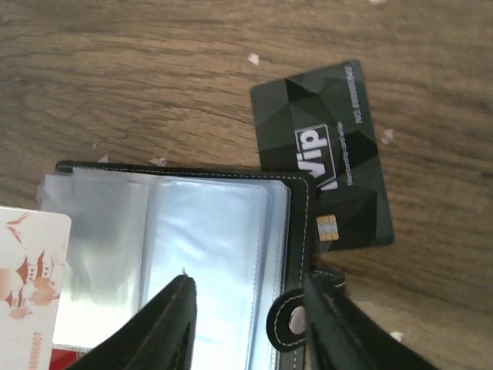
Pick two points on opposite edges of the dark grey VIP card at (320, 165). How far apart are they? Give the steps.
Actual size ≈ 8.4 cm
Opposite edges: (303, 74), (337, 249)
Size in the image = √((337 − 303)² + (249 − 74)²) = 178 px
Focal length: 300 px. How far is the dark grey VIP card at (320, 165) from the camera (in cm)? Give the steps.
Distance from the camera = focal length × actual size / size in the image = 300 × 8.4 / 178 = 14.2 cm
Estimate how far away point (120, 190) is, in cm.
15.9
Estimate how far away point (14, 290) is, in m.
0.108
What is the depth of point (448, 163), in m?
0.124
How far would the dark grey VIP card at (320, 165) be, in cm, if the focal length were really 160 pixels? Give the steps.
Distance from the camera = focal length × actual size / size in the image = 160 × 8.4 / 178 = 7.6 cm
